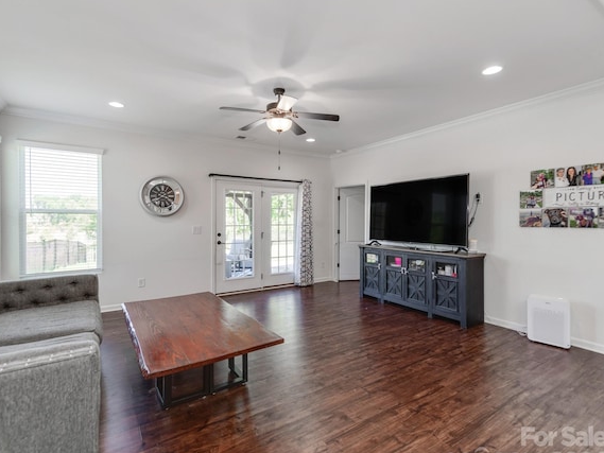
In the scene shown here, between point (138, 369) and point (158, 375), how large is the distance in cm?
121

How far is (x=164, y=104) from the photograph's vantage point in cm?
372

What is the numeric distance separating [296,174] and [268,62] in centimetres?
355

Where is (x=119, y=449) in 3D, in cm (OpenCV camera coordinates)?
(-105, 128, 176)

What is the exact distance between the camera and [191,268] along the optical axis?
5.10m

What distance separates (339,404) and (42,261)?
4106 mm

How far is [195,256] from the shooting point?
5133 millimetres

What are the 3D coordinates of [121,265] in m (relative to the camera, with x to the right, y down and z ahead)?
(-2.60, 0.57, 4.49)

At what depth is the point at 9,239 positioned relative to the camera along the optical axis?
150 inches

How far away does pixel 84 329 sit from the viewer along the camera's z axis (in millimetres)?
2399

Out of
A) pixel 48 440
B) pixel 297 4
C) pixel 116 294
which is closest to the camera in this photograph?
pixel 48 440

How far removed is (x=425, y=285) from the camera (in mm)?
4372

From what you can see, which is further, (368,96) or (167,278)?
(167,278)

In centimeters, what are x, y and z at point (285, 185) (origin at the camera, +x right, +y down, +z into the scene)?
(-33, -79, 610)

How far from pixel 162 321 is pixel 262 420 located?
117 cm

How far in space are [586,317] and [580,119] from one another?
201 centimetres

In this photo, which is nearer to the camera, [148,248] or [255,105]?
[255,105]

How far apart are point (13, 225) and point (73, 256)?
741mm

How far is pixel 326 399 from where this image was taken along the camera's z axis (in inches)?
90.8

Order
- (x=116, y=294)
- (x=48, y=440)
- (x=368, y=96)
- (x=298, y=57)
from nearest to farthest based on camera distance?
(x=48, y=440), (x=298, y=57), (x=368, y=96), (x=116, y=294)

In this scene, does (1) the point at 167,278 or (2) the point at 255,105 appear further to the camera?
(1) the point at 167,278

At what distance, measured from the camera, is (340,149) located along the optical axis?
607cm

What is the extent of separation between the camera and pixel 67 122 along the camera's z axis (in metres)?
4.14
